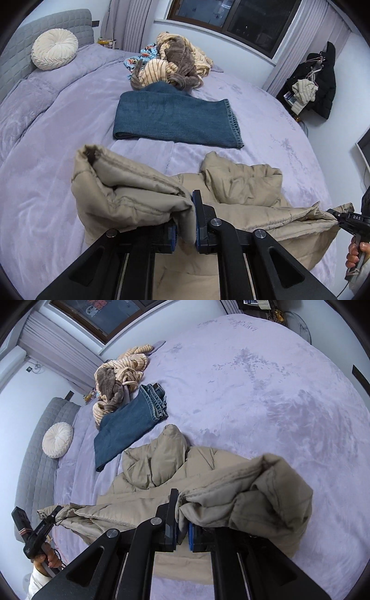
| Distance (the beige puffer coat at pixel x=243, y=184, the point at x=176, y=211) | 30.8 cm |
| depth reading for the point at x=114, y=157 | 6.6 cm |
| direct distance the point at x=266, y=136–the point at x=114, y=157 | 71.1 cm |
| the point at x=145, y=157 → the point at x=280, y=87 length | 176.1 cm |
